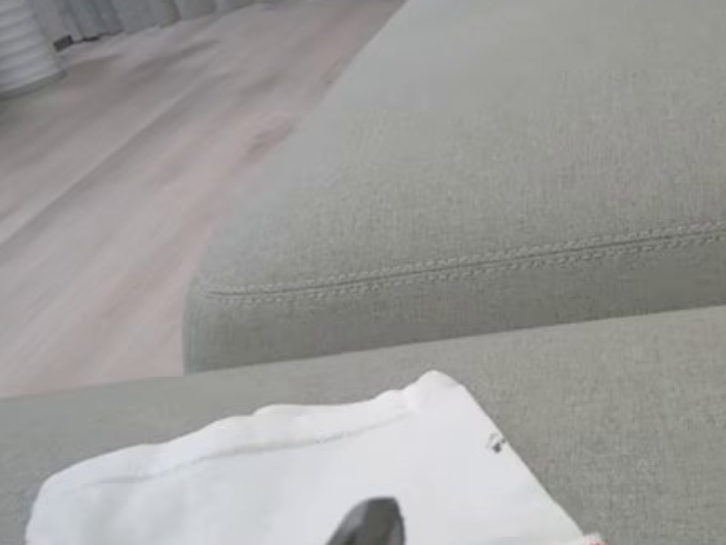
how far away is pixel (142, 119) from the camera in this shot 250.1 centimetres
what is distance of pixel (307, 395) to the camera 30.3 centimetres
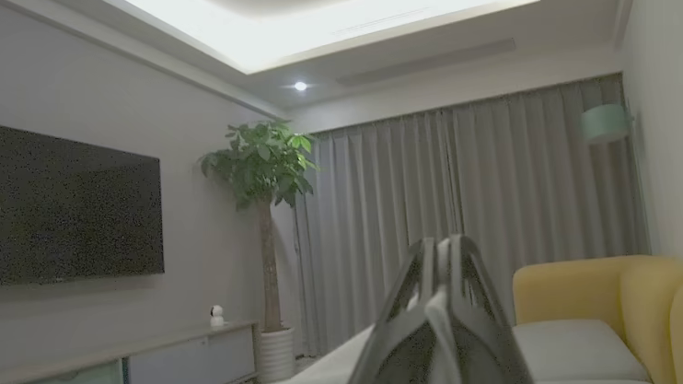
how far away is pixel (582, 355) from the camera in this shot 153.2 centimetres
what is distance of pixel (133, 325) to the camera 280.1 centimetres
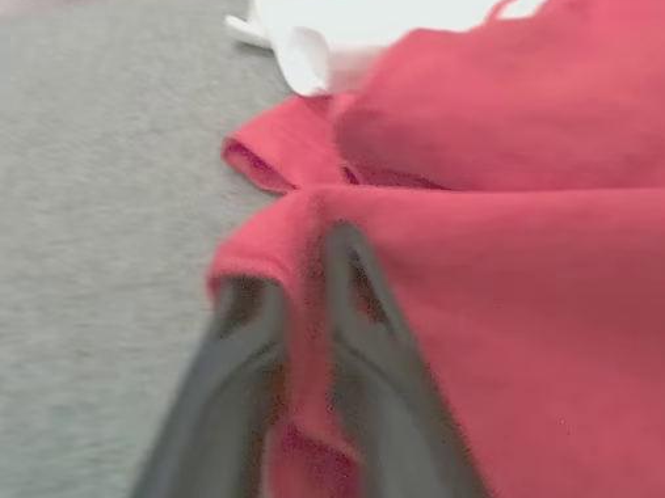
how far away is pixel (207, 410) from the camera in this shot 7.1 centimetres
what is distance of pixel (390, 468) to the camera 6.8 centimetres
